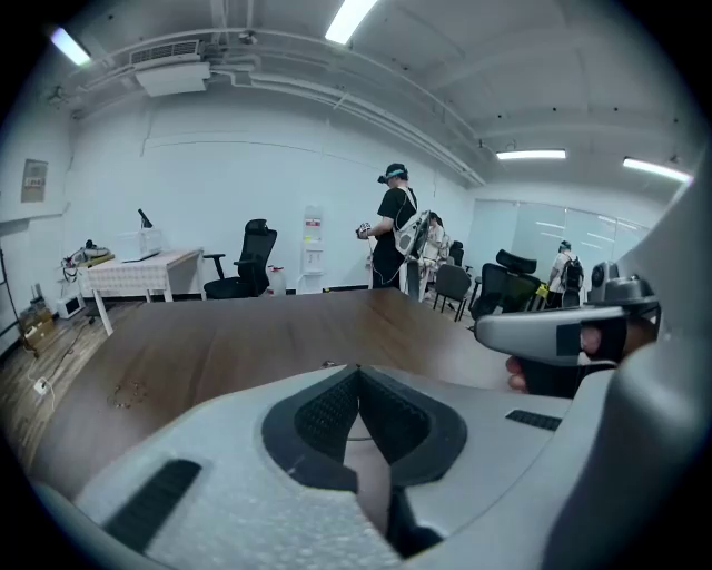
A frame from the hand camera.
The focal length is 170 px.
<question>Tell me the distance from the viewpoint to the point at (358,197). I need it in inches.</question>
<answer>96.0 inches.</answer>
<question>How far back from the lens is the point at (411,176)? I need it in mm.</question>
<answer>2763 millimetres.</answer>
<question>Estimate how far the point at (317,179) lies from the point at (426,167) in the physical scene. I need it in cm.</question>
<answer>228.9 centimetres.</answer>
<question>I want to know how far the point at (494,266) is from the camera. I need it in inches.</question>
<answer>46.4 inches.</answer>
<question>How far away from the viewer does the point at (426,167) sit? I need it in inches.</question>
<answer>113.1 inches.</answer>
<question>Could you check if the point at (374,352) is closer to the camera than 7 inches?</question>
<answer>No.</answer>
